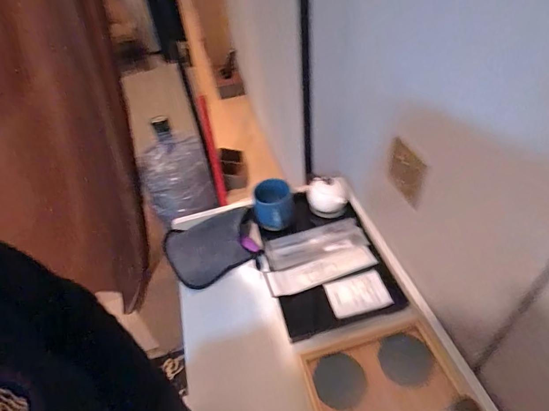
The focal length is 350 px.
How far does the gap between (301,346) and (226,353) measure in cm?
11.9

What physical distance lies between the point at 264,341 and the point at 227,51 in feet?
3.317

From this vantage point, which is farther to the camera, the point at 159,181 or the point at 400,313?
the point at 159,181

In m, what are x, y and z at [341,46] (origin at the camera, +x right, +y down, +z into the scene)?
(0.122, -0.292, 0.643)

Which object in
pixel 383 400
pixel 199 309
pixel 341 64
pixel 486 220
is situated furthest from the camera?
pixel 341 64

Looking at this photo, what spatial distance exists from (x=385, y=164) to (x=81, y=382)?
0.489m

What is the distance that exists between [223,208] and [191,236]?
0.085 meters

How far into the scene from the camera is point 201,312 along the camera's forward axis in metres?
0.605

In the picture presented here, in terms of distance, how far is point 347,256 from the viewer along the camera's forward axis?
0.630 m

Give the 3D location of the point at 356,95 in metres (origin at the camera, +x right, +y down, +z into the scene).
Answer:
(0.168, -0.225, 0.717)

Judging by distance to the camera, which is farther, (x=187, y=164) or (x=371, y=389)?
(x=187, y=164)

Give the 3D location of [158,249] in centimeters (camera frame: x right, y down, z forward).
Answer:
(-33.4, 12.8, 101.5)

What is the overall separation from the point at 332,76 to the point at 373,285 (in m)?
0.398

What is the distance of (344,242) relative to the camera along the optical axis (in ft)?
2.123

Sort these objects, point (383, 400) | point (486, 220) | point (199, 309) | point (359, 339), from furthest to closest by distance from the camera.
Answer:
point (199, 309)
point (359, 339)
point (383, 400)
point (486, 220)

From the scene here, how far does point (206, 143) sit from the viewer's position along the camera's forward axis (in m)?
0.917

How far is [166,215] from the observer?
95.0 cm

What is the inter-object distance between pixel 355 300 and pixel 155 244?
65.0 centimetres

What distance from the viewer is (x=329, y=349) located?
0.533 meters

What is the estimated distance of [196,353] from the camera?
55.7cm

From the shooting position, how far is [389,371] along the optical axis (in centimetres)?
50.7

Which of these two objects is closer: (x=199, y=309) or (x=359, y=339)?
(x=359, y=339)

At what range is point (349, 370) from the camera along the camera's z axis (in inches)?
20.28
